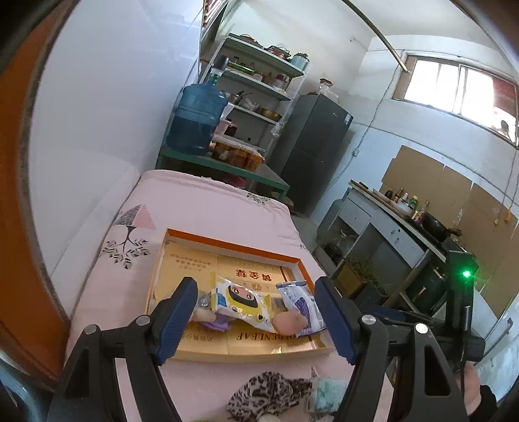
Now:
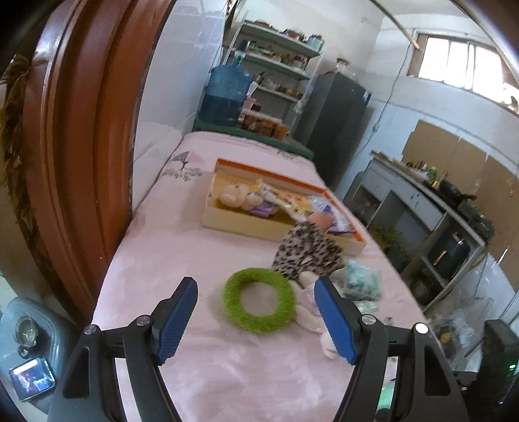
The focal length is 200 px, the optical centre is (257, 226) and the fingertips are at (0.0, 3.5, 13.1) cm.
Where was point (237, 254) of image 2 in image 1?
[185, 390]
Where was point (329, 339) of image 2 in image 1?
out of view
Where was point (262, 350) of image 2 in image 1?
out of view
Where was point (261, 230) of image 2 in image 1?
[214, 358]
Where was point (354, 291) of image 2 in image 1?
[321, 411]
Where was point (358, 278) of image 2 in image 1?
[328, 401]
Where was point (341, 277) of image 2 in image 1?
[309, 398]
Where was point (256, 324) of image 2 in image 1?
out of view
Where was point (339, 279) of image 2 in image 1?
[307, 399]
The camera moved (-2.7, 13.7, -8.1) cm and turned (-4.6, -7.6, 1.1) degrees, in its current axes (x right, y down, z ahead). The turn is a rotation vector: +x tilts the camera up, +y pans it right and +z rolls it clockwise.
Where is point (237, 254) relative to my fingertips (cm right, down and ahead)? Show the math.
Match in image 1: (185, 390)
Lens distortion: too large to triangulate
Depth ≈ 25.9 cm
Right of the camera = (x - centre x) × depth / focal length = (237 - 257) × 25.9 / 200 = -2.6 cm
Down from the camera = (y - centre y) × depth / focal length = (254 - 226) × 25.9 / 200 = 3.6 cm
From the fingertips = (right, down, depth) - fingertips = (-2.6, 3.6, 25.9) - (0.0, 3.5, 13.1) = (-2.6, 0.1, 12.8) cm
If I closed now, would that point be between the fingertips? no
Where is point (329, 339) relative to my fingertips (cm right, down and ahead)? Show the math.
Match in image 1: out of view, so can't triangulate
Depth ≈ 18.5 cm
Right of the camera ≈ 7.9 cm
Down from the camera ≈ 12.5 cm
From the fingertips = (right, down, depth) - fingertips = (7.9, 12.5, 18.5) - (0.0, 3.5, 13.1) = (7.9, 9.0, 5.4) cm
If I closed now, would that point be between the fingertips? no
